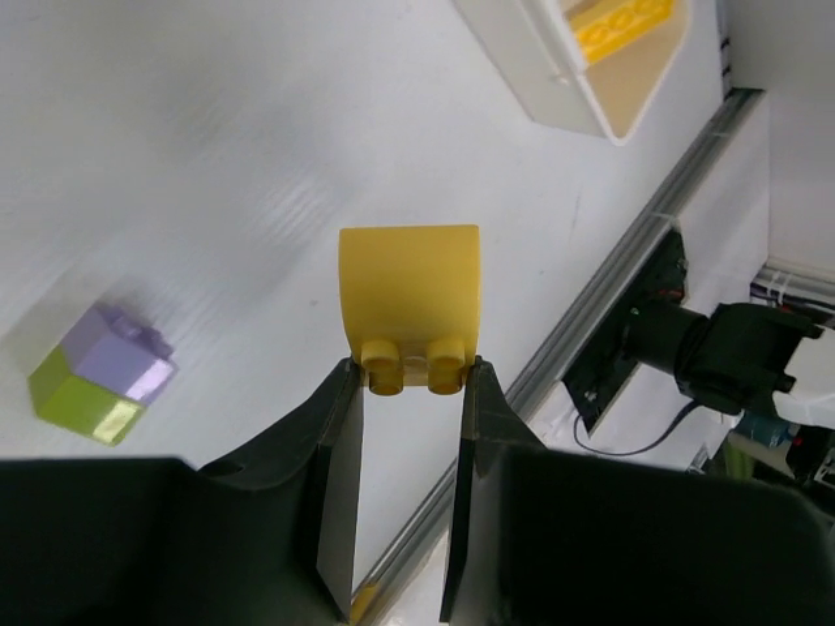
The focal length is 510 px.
> In the camera's view, which direction should the gripper travel to get farther from the purple brick at (111, 351), right or left?
right
> Suppose the image is mirrored across its horizontal midline. Is the purple brick at (111, 351) then right or left of centre?
left
